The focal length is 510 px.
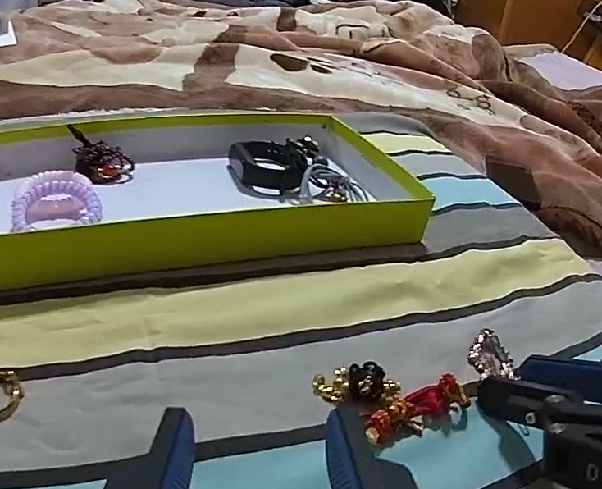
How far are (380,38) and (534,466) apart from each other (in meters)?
1.311

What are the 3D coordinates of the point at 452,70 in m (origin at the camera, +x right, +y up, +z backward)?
(0.367, 0.422, -1.128)

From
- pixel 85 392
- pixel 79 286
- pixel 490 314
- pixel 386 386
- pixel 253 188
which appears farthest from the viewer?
pixel 253 188

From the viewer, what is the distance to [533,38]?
1.810 metres

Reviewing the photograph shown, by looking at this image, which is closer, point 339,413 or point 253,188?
point 339,413

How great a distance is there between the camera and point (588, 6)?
167.0cm

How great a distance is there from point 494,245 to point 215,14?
1.267 m

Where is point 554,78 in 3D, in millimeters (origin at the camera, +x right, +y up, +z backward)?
(821, 546, -1420)

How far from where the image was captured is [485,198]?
0.406m

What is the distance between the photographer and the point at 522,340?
0.257m

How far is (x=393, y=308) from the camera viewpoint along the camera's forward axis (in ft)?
0.853

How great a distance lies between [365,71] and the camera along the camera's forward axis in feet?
3.366

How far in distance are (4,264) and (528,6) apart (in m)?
2.127

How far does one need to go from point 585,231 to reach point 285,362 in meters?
0.568

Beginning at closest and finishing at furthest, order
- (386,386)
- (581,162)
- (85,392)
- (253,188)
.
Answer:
(85,392) < (386,386) < (253,188) < (581,162)

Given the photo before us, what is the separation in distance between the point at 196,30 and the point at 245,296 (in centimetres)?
98.7

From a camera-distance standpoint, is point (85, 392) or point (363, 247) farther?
point (363, 247)

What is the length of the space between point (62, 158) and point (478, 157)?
0.621 meters

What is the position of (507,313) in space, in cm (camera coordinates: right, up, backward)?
(12.2, -3.8, -27.7)

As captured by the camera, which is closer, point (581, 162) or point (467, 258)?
point (467, 258)

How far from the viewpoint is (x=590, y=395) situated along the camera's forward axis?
196 millimetres

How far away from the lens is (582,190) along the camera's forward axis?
667mm

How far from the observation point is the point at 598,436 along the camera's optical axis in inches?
5.34
